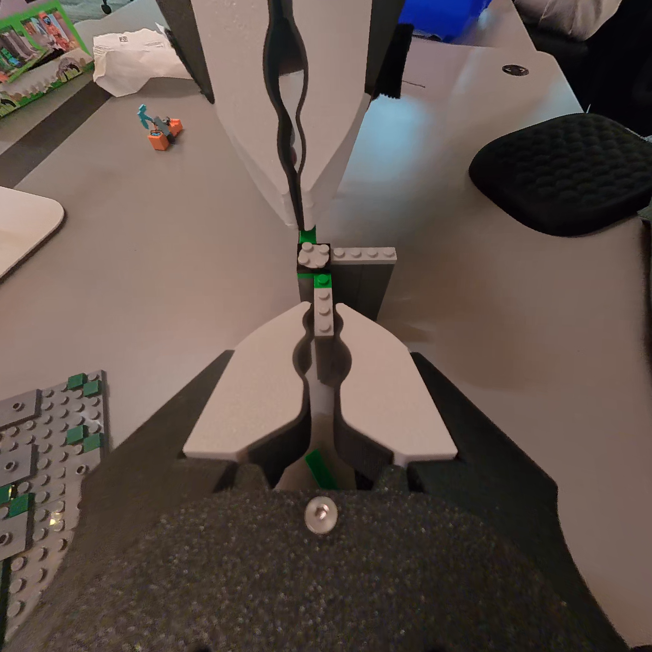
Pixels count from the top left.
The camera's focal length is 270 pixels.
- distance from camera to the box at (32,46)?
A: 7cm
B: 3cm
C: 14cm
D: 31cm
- D
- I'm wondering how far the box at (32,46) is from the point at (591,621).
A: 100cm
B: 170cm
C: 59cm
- C
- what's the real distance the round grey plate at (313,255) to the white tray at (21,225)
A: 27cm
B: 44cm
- A
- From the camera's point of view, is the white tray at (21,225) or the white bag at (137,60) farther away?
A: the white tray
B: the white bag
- B
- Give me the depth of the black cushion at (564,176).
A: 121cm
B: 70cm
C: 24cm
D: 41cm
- C
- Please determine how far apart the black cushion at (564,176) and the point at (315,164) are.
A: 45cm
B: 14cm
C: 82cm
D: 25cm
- D
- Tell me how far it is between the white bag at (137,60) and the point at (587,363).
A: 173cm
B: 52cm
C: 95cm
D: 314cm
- B
